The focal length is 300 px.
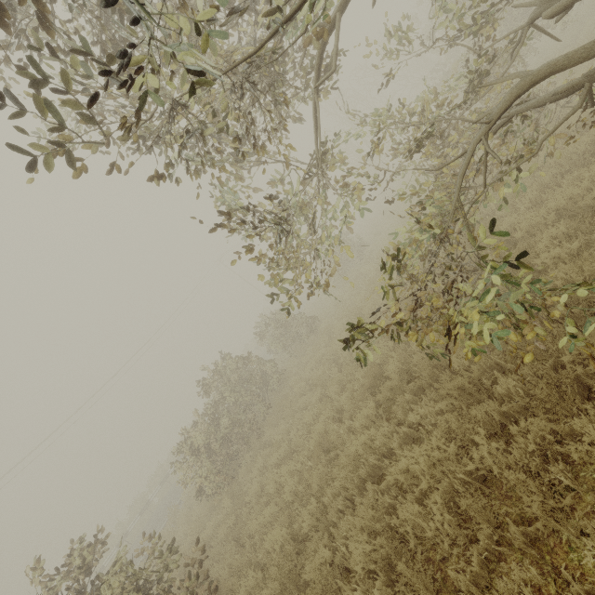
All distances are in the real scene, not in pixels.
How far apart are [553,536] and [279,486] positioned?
6.10 m

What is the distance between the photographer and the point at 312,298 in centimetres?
2639

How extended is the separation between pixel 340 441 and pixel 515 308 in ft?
18.5

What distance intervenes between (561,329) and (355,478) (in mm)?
3937

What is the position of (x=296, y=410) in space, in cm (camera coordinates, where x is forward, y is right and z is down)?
(1060, -5, 403)

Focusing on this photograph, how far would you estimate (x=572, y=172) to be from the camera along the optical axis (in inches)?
257

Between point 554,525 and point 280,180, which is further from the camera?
point 280,180

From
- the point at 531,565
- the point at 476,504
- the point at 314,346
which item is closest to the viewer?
the point at 531,565

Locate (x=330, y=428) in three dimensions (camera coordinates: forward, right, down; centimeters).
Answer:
(732, 81, 321)

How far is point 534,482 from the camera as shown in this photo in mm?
3088

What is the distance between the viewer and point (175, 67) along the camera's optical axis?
2.78 m

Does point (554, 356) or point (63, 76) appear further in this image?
point (554, 356)

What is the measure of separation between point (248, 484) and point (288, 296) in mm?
8131

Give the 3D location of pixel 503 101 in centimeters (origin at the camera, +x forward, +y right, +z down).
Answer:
(318, 220, -209)

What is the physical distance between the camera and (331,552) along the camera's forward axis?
4.81 m

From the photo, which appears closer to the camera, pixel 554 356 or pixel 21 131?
pixel 21 131

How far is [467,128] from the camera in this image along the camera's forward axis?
20.1 ft

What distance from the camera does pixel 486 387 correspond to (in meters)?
4.34

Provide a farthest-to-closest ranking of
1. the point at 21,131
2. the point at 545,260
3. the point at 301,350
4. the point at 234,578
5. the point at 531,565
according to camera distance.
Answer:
the point at 301,350 > the point at 234,578 > the point at 545,260 > the point at 531,565 > the point at 21,131

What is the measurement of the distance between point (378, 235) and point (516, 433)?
51.8 feet
